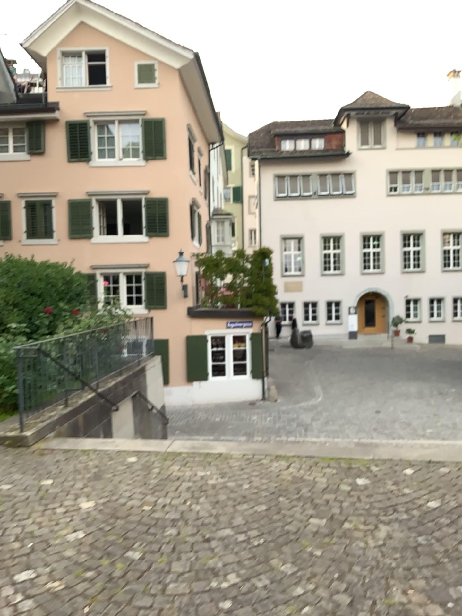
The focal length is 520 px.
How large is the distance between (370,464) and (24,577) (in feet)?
9.74

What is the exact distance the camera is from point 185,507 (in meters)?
3.80

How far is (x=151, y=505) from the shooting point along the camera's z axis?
3830mm

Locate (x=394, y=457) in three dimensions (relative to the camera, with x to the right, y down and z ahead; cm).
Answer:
(150, 139, 478)

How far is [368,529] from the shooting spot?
3.46 m

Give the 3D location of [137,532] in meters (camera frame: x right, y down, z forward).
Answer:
(-0.63, 1.49, 3.43)

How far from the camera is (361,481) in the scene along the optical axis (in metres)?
4.26

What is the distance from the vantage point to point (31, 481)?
14.2 ft

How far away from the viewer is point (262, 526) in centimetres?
351

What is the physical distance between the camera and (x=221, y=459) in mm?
4832

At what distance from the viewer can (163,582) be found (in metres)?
2.87

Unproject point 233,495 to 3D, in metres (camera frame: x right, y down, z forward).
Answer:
(0.01, 1.47, 4.02)

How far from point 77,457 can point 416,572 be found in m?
3.18

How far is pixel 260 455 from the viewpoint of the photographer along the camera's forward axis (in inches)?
194
